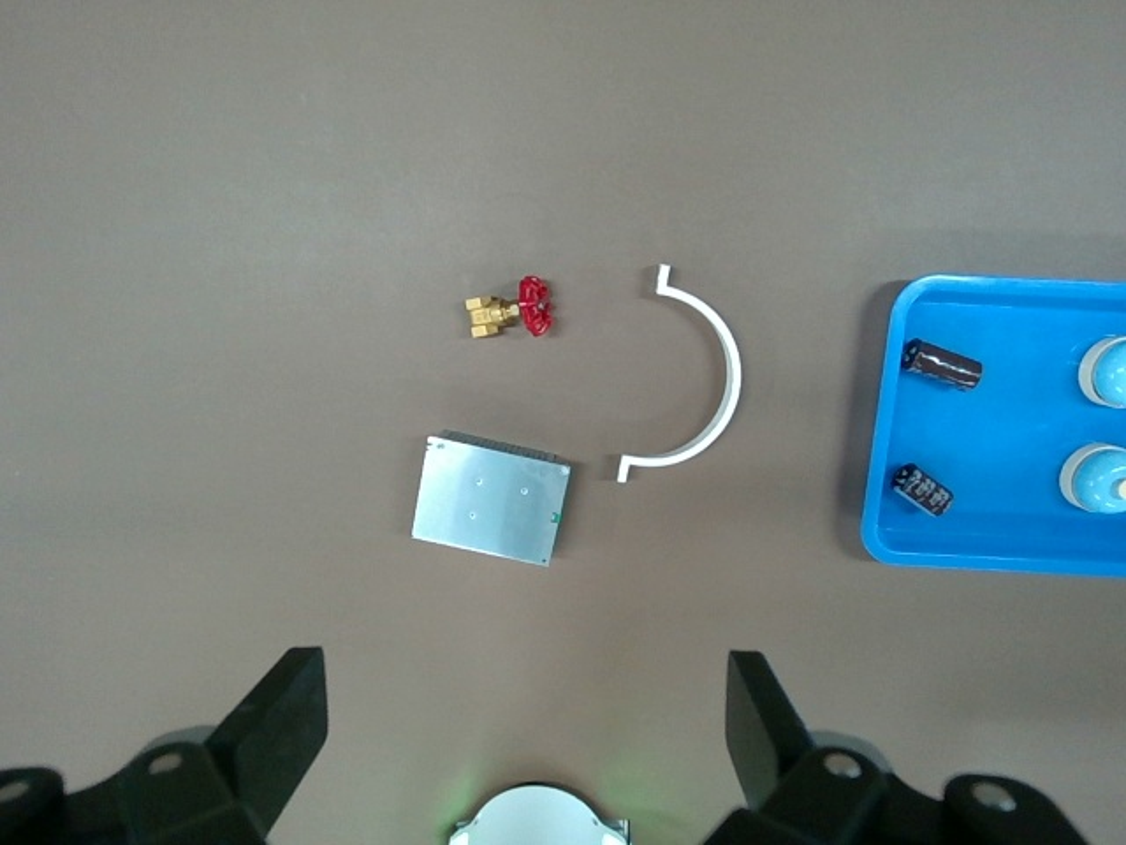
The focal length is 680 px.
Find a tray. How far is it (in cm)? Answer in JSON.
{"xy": [994, 440], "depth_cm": 63.3}
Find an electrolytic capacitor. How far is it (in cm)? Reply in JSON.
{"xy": [924, 360], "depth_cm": 59.2}
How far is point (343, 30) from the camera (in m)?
0.58
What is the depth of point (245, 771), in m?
0.12
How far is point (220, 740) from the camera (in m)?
0.12
